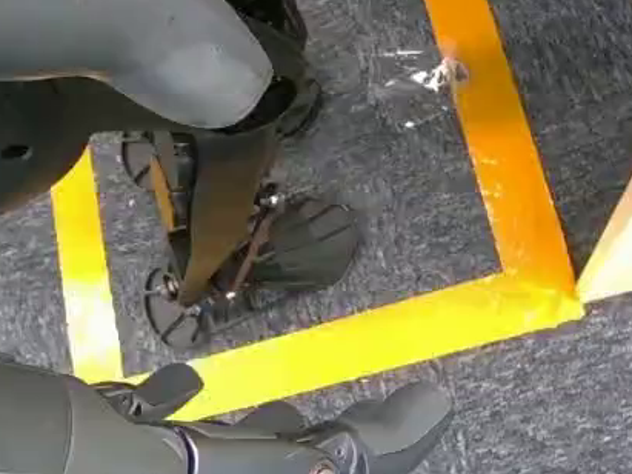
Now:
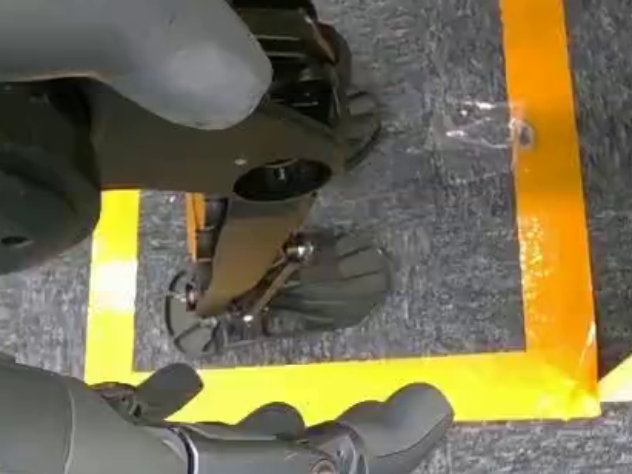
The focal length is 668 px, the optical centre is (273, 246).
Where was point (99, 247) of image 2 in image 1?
[67, 260]
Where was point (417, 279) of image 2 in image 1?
[386, 227]
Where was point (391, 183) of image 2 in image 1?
[342, 143]
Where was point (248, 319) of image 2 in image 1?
[230, 296]
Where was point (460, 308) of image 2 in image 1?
[433, 245]
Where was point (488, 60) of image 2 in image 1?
[410, 11]
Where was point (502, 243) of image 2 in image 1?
[459, 176]
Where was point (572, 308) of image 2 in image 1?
[538, 222]
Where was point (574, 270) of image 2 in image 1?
[531, 186]
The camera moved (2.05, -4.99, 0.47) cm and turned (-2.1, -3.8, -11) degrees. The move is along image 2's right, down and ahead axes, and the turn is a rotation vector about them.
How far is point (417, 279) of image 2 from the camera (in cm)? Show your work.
In image 1: (386, 227)
Lens distortion: small
Corrected for the turn = (386, 227) rotated by (2.1, 3.8, 11) degrees = (436, 229)
Shift in y = 229 - 279 = -50 px
Pixels from centre = 229 - 246 = -17 px
Depth = (focal length · move down - pixels from centre · move ahead) / shift = (668 · (-4.99) - (-17) · 0.47) / (-50) = (-3333.32 - (-7.99)) / (-50) = -3325.33 / (-50) = 66.5 cm
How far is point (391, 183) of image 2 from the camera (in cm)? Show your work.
In image 1: (342, 143)
Lens distortion: small
Corrected for the turn = (342, 143) rotated by (2.1, 3.8, 11) degrees = (409, 136)
Shift in y = 136 - 183 = -47 px
Pixels from centre = 136 - 246 = -110 px
Depth = (focal length · move down - pixels from centre · move ahead) / shift = (668 · (-4.99) - (-110) · 0.47) / (-47) = (-3333.32 - (-51.7)) / (-47) = -3281.62 / (-47) = 69.8 cm
